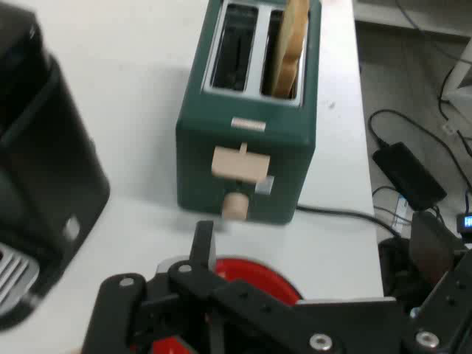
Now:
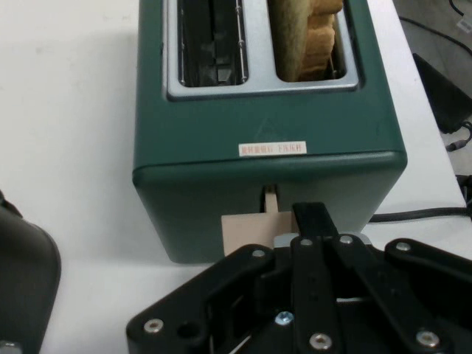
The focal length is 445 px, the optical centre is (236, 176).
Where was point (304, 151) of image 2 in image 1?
[264, 127]
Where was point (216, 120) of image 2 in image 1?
[224, 105]
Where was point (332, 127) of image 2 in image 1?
[281, 120]
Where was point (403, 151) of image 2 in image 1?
[313, 139]
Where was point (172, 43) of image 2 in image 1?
[210, 67]
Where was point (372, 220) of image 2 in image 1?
[311, 210]
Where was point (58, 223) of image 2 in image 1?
[111, 172]
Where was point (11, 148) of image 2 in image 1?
[90, 122]
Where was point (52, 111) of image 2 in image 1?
[121, 106]
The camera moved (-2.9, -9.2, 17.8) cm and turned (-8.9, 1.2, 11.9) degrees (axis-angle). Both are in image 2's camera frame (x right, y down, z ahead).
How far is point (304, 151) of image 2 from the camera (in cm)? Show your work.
Match in image 1: (264, 127)
Lens distortion: small
Corrected for the turn = (264, 127) rotated by (8.9, -1.2, -11.9) degrees = (237, 52)
Parallax in y = 52 − 151 = -99 px
Pixels from centre = 52 − 176 = -124 px
Depth = (focal length × move down − pixels from centre × move ahead) ÷ parallax = (445 × (-9.2) − (-124) × 17.8) ÷ (-99) = (-4094 − (-2207.2)) ÷ (-99) = -1886.8 ÷ (-99) = 19.1 cm
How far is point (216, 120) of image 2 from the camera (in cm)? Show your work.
Match in image 1: (224, 105)
Lens distortion: small
Corrected for the turn = (224, 105) rotated by (8.9, -1.2, -11.9) degrees = (192, 37)
Parallax in y = 37 − 120 = -83 px
Pixels from centre = 37 − 176 = -139 px
Depth = (focal length × move down − pixels from centre × move ahead) ÷ parallax = (445 × (-9.2) − (-139) × 17.8) ÷ (-83) = (-4094 − (-2474.2)) ÷ (-83) = -1619.8 ÷ (-83) = 19.5 cm
